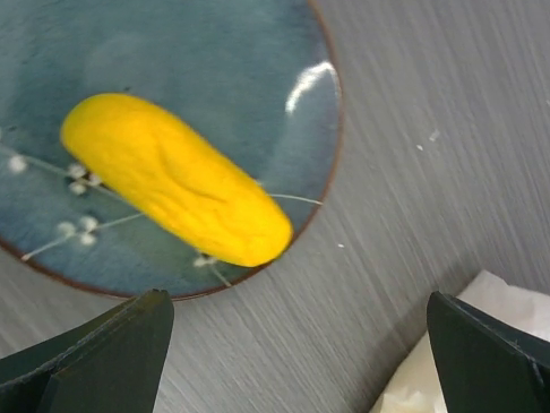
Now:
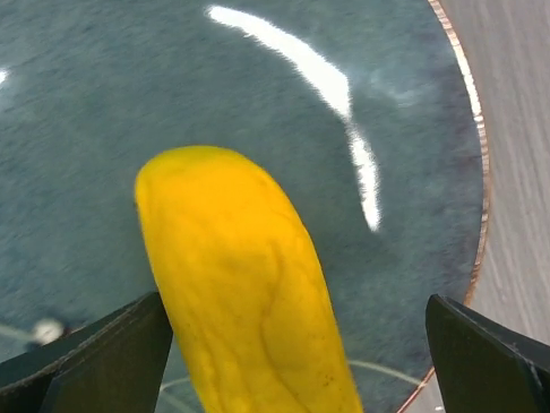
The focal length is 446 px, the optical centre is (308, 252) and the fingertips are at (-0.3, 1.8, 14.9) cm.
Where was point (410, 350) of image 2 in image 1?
[308, 183]
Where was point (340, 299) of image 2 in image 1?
[259, 155]
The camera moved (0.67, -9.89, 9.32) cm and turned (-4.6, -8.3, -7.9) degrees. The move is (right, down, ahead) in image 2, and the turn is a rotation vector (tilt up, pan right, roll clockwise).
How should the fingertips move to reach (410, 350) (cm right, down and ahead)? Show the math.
Same point in image 1: (308, 183)
Lens distortion: small
Corrected for the turn = (308, 183) rotated by (4.6, 8.3, 7.9) degrees = (386, 150)
Parallax in y = 150 - 350 = -200 px
Pixels from centre = 150 - 252 = -102 px
Depth = (focal length × move down - pixels from centre × move ahead) / parallax = (446 × (-9.89) - (-102) × 9.32) / (-200) = (-4410.94 - (-950.64)) / (-200) = -3460.3 / (-200) = 17.3 cm
Right of the camera = (x - centre x) × depth / focal length = (410 - 308) × 17.3 / 446 = 4.0 cm
Down from the camera = (y - centre y) × depth / focal length = (350 - 252) × 17.3 / 446 = 3.8 cm
Offset = (right, down, depth) - fingertips = (4.0, 3.8, 17.3) - (-0.3, 1.8, 14.9) = (4.3, 2.0, 2.4) cm
Between the fingers? no
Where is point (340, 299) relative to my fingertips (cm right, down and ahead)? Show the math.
Same point in image 1: (259, 155)
Lens distortion: small
Corrected for the turn = (259, 155) rotated by (4.6, 8.3, 7.9) degrees = (340, 116)
Parallax in y = 116 - 299 = -183 px
Pixels from centre = 116 - 252 = -136 px
Depth = (focal length × move down - pixels from centre × move ahead) / parallax = (446 × (-9.89) - (-136) × 9.32) / (-183) = (-4410.94 - (-1267.52)) / (-183) = -3143.42 / (-183) = 17.2 cm
Right of the camera = (x - centre x) × depth / focal length = (340 - 308) × 17.2 / 446 = 1.2 cm
Down from the camera = (y - centre y) × depth / focal length = (299 - 252) × 17.2 / 446 = 1.8 cm
Offset = (right, down, depth) - fingertips = (1.2, 1.8, 17.2) - (-0.3, 1.8, 14.9) = (1.5, 0.0, 2.3) cm
Between the fingers? maybe
